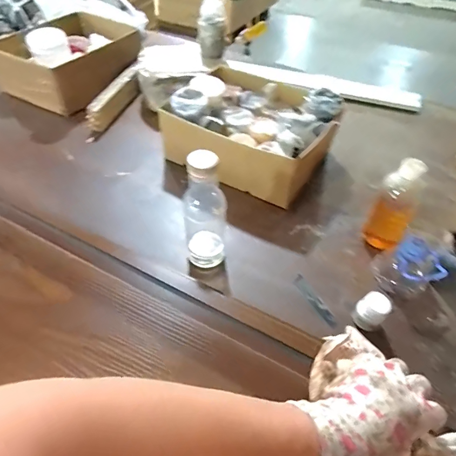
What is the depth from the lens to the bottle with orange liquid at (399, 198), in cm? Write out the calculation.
Edge pixels: (415, 158), (376, 249)
True span across the view ≈ 16.4 cm
Apparent span = √((415 - 376)² + (249 - 158)²) = 99 px
Focal length ≈ 350 px
Distance from the camera = focal length × true span / apparent span = 350 × 16.4 / 99 = 58.0 cm
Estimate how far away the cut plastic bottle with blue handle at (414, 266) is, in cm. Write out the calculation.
Edge pixels: (379, 286), (441, 246)
True span across the view ≈ 12.0 cm
Apparent span = √((441 - 379)² + (286 - 246)²) = 74 px
Distance from the camera = focal length × true span / apparent span = 350 × 12.0 / 74 = 56.8 cm
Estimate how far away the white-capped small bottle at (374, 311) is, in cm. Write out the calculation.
Edge pixels: (384, 294), (357, 327)
True span across the view ≈ 6.3 cm
Apparent span = √((384 - 357)² + (327 - 294)²) = 43 px
Distance from the camera = focal length × true span / apparent span = 350 × 6.3 / 43 = 51.3 cm
